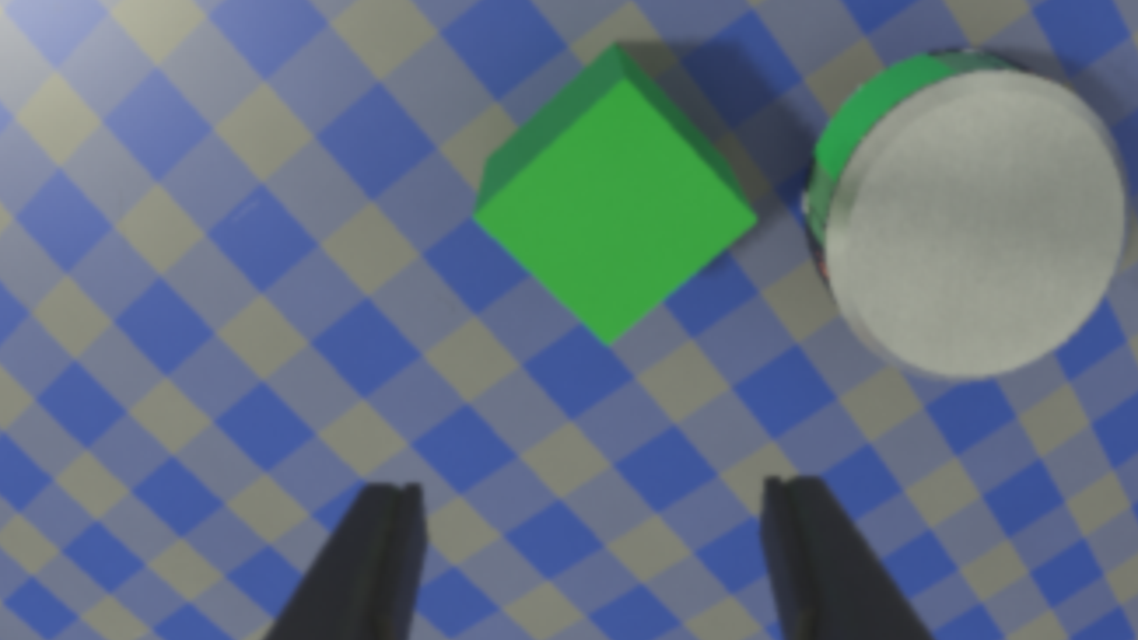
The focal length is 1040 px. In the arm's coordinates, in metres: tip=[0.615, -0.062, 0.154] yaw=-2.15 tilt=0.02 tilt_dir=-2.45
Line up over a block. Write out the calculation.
Block: at (611, 197)
Spot straight below the gripper: (579, 203)
Offset right in the image ~ 0.008 m
Offset up in the image ~ 0.001 m
Image right, in the arm's axes = (cos(yaw), sin(yaw)) = (cos(-2.15), sin(-2.15)) = (-0.547, -0.837)
Image up, in the arm's axes = (-sin(yaw), cos(yaw)) = (0.837, -0.547)
Move = offset right * image right + offset up * image up = 0.008 * (-0.547, -0.837) + 0.001 * (0.837, -0.547) = (-0.004, -0.007) m
Goal = tip + move = (0.615, -0.062) + (-0.004, -0.007) = (0.611, -0.069) m
Length of the move = sqrt((-0.004)**2 + (-0.007)**2) = 0.008 m
Lined up before moving (within 0.02 m)? 0.008 < 0.02, so yes
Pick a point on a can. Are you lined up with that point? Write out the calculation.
Can: at (964, 215)
Spot straight below the gripper: (579, 203)
Offset right in the image ~ 0.095 m
Offset up in the image ~ -0.007 m
Image right, in the arm's axes = (cos(yaw), sin(yaw)) = (cos(-2.15), sin(-2.15)) = (-0.547, -0.837)
Image up, in the arm's axes = (-sin(yaw), cos(yaw)) = (0.837, -0.547)
Move = offset right * image right + offset up * image up = 0.095 * (-0.547, -0.837) + (-0.007) * (0.837, -0.547) = (-0.058, -0.076) m
Goal = tip + move = (0.615, -0.062) + (-0.058, -0.076) = (0.557, -0.138) m
Length of the move = sqrt((-0.058)**2 + (-0.076)**2) = 0.096 m
Lined up (within 0.02 m)? 0.096 >= 0.02, so no
